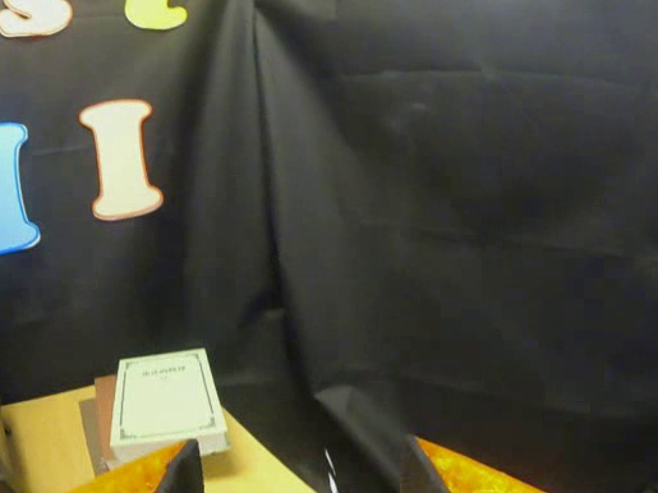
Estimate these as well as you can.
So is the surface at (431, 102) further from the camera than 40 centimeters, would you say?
Yes.
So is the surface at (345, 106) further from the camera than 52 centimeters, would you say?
Yes.
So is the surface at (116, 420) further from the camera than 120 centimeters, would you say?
No.
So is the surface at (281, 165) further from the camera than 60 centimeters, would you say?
Yes.
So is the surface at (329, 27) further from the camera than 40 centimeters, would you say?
Yes.
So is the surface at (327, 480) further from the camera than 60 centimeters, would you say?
Yes.
